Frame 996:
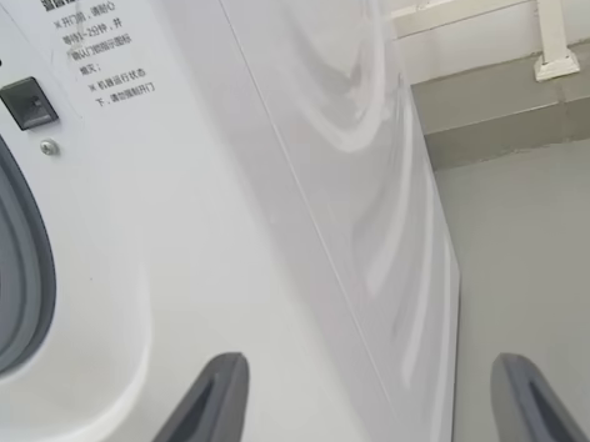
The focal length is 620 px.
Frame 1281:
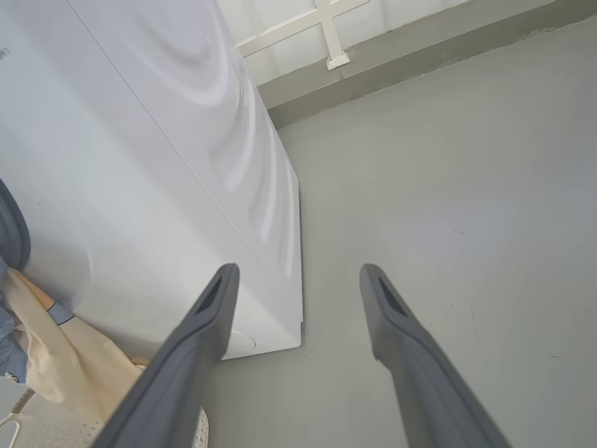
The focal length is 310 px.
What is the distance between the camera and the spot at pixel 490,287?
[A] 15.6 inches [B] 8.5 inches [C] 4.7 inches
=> A
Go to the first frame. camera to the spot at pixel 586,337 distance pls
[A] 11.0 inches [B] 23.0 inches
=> B
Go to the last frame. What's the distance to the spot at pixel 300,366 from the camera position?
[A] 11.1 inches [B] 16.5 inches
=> B
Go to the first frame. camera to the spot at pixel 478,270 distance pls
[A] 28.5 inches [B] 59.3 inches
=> A
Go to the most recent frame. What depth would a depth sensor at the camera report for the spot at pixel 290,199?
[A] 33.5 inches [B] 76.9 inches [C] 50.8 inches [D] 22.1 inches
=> D
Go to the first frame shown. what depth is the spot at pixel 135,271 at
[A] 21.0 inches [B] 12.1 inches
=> B
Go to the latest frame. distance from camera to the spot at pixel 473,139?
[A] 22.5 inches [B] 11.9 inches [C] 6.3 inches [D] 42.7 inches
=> A
